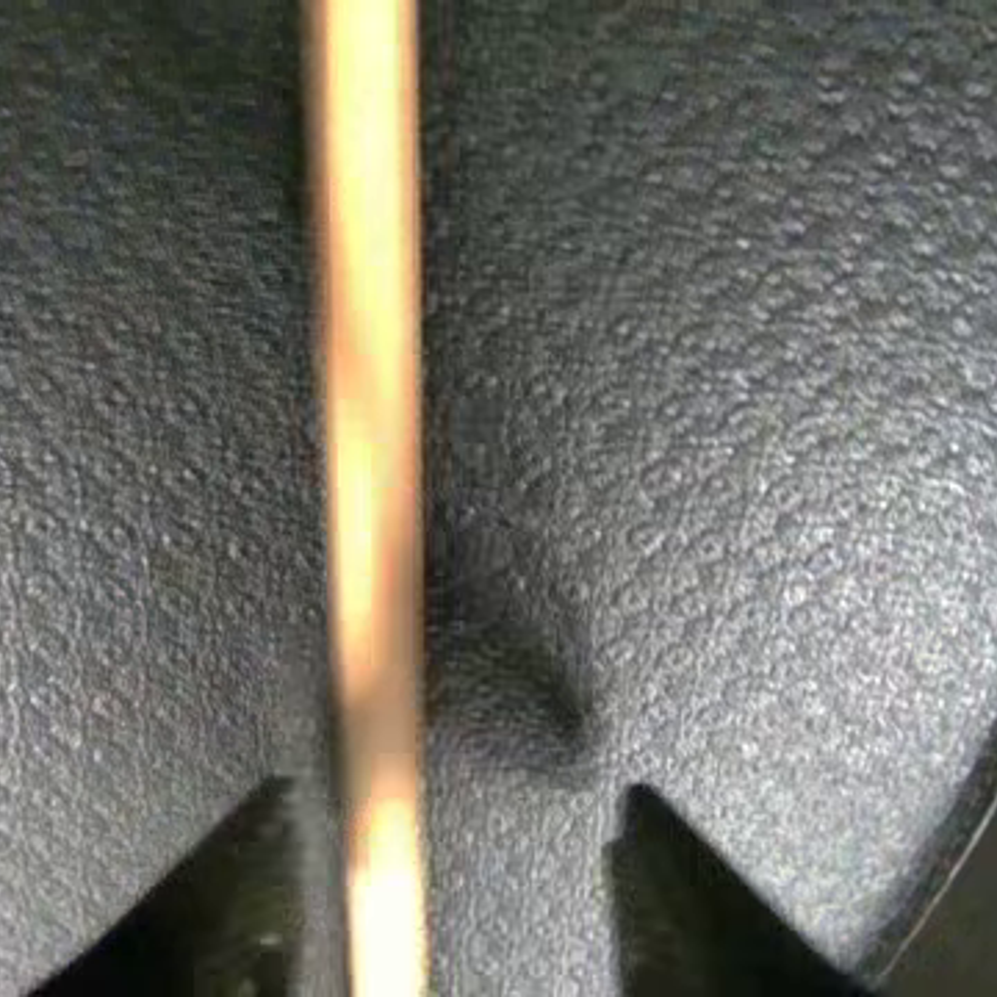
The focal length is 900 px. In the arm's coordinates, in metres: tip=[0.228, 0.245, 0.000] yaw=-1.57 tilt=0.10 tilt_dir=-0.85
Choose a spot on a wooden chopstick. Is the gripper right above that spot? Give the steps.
Wooden chopstick: pixel (369, 416)
Going straight down, the gripper lands at: (444, 769)
Error right in the image ≈ -0.007 m
Error up in the image ≈ 0.043 m
Image right, in the arm's axes = (cos(yaw), sin(yaw)) = (cos(-1.57), sin(-1.57)) = (0.001, -1.000)
Image up, in the arm's axes = (-sin(yaw), cos(yaw)) = (1.000, 0.001)
Move = error right × image right + error up × image up = -0.007 × (0.001, -1.000) + 0.043 × (1.000, 0.001) = (0.043, 0.007) m
Goal = tip + move = (0.228, 0.245) + (0.043, 0.007) = (0.271, 0.252) m
Distance to move = √(0.043² + 0.007²) = 0.044 m
Lined up (within 0.02 m)? 0.044 ≥ 0.02, so no
